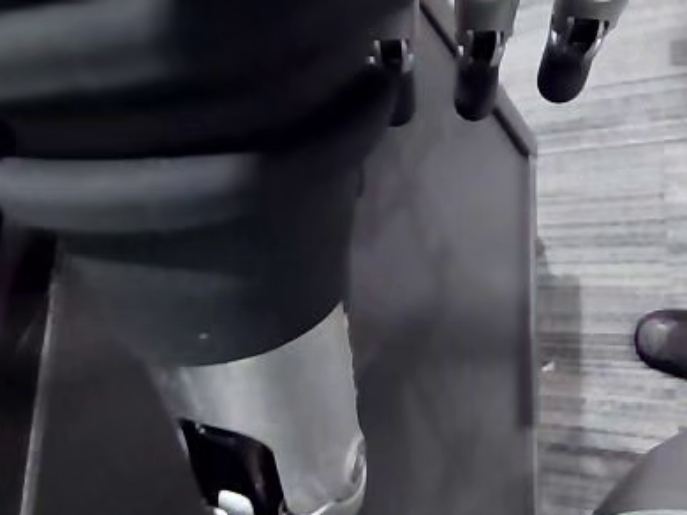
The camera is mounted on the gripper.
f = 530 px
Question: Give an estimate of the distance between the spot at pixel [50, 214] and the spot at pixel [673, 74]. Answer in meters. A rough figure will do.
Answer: 0.64 m

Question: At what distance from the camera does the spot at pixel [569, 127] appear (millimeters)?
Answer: I'd estimate 587 mm.

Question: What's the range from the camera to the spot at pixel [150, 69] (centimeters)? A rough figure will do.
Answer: Maybe 5 cm.

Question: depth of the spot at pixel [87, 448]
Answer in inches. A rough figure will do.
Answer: Estimated at 4 in.

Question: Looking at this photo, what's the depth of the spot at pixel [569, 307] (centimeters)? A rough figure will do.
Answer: Roughly 57 cm.

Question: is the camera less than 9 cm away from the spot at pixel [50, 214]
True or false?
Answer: True

